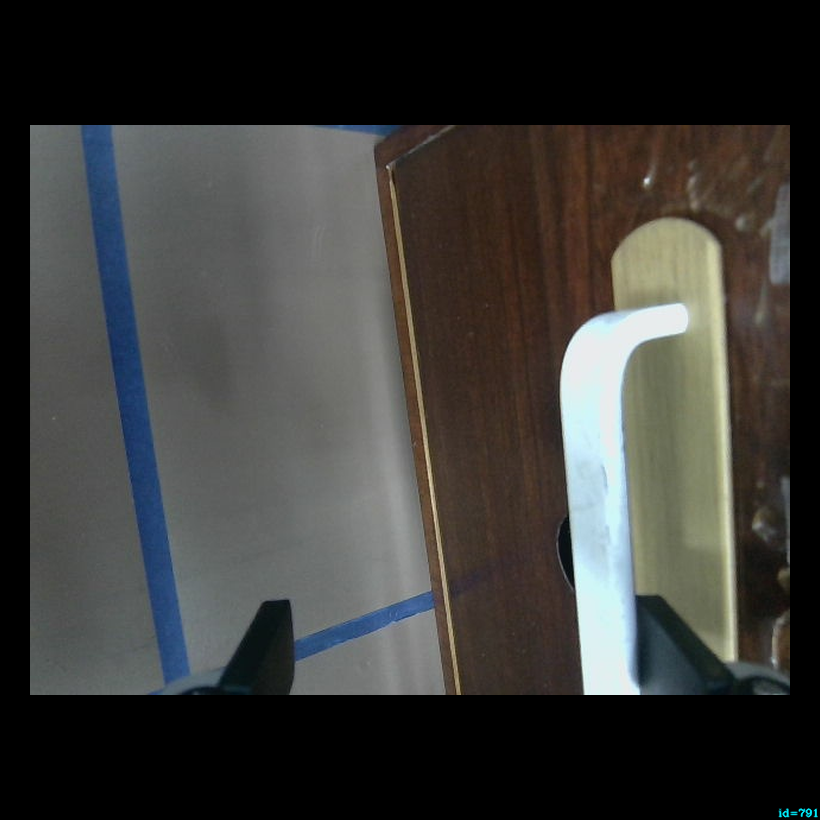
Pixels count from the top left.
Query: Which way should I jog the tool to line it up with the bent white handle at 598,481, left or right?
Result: right
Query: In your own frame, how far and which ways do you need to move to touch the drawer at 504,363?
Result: right by 0.8 inches, up by 2.8 inches, forward by 2.2 inches
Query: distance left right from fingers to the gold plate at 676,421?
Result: right by 2.2 inches
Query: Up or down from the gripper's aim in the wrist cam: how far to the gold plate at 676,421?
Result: up by 2.2 inches
